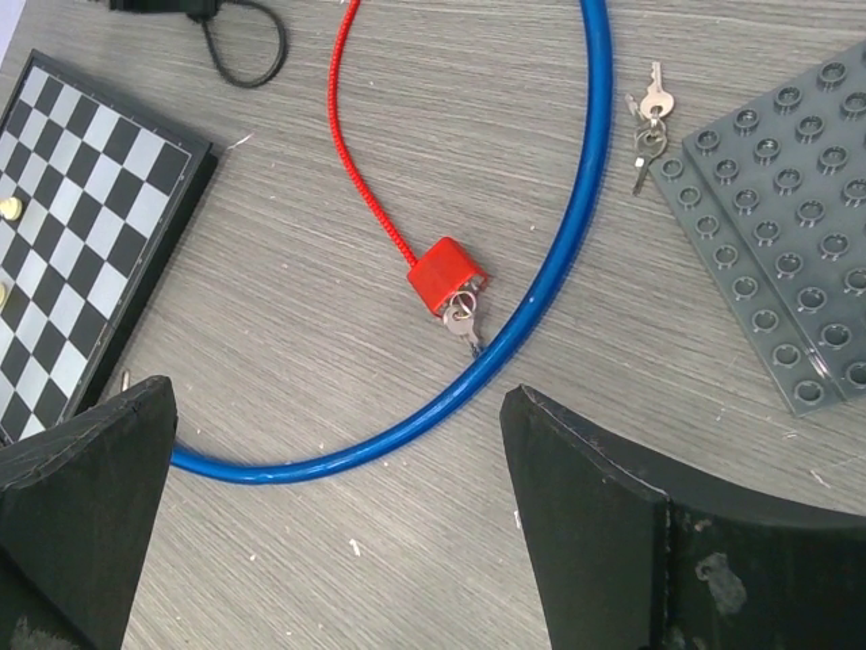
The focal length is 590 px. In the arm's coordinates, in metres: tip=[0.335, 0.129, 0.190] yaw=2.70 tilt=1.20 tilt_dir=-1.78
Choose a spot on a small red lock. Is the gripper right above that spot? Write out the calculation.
Small red lock: pixel (444, 274)
Going straight down, the gripper lands at: (522, 434)
Error right in the picture ≈ -0.029 m
Error up in the picture ≈ 0.083 m
Picture right, in the arm's axes = (cos(yaw), sin(yaw)) = (cos(2.70), sin(2.70)) = (-0.904, 0.427)
Picture up, in the arm's axes = (-sin(yaw), cos(yaw)) = (-0.427, -0.904)
Move = error right * picture right + error up * picture up = -0.029 * (-0.904, 0.427) + 0.083 * (-0.427, -0.904) = (-0.009, -0.087) m
Target = tip + move = (0.335, 0.129) + (-0.009, -0.087) = (0.326, 0.042) m
Distance to move = sqrt((-0.009)^2 + (-0.087)^2) = 0.087 m
Lined up (within 0.02 m)? 0.087 >= 0.02, so no
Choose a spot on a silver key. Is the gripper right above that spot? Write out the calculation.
Silver key: pixel (459, 324)
Going straight down, the gripper lands at: (522, 434)
Error right in the picture ≈ -0.025 m
Error up in the picture ≈ 0.057 m
Picture right, in the arm's axes = (cos(yaw), sin(yaw)) = (cos(2.70), sin(2.70)) = (-0.904, 0.427)
Picture up, in the arm's axes = (-sin(yaw), cos(yaw)) = (-0.427, -0.904)
Move = error right * picture right + error up * picture up = -0.025 * (-0.904, 0.427) + 0.057 * (-0.427, -0.904) = (-0.002, -0.062) m
Target = tip + move = (0.335, 0.129) + (-0.002, -0.062) = (0.333, 0.067) m
Distance to move = sqrt((-0.002)^2 + (-0.062)^2) = 0.062 m
Lined up (within 0.02 m)? 0.062 >= 0.02, so no
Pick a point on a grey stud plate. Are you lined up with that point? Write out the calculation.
Grey stud plate: pixel (790, 182)
Going straight down, the gripper lands at: (522, 434)
Error right in the picture ≈ 0.124 m
Error up in the picture ≈ 0.096 m
Picture right, in the arm's axes = (cos(yaw), sin(yaw)) = (cos(2.70), sin(2.70)) = (-0.904, 0.427)
Picture up, in the arm's axes = (-sin(yaw), cos(yaw)) = (-0.427, -0.904)
Move = error right * picture right + error up * picture up = 0.124 * (-0.904, 0.427) + 0.096 * (-0.427, -0.904) = (-0.153, -0.034) m
Target = tip + move = (0.335, 0.129) + (-0.153, -0.034) = (0.182, 0.095) m
Distance to move = sqrt((-0.153)^2 + (-0.034)^2) = 0.157 m
Lined up (within 0.02 m)? 0.157 >= 0.02, so no
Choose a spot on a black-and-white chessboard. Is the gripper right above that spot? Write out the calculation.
Black-and-white chessboard: pixel (104, 169)
Going straight down, the gripper lands at: (522, 434)
Error right in the picture ≈ -0.323 m
Error up in the picture ≈ 0.225 m
Picture right, in the arm's axes = (cos(yaw), sin(yaw)) = (cos(2.70), sin(2.70)) = (-0.904, 0.427)
Picture up, in the arm's axes = (-sin(yaw), cos(yaw)) = (-0.427, -0.904)
Move = error right * picture right + error up * picture up = -0.323 * (-0.904, 0.427) + 0.225 * (-0.427, -0.904) = (0.196, -0.341) m
Target = tip + move = (0.335, 0.129) + (0.196, -0.341) = (0.531, -0.212) m
Distance to move = sqrt(0.196^2 + (-0.341)^2) = 0.393 m
Lined up (within 0.02 m)? 0.393 >= 0.02, so no
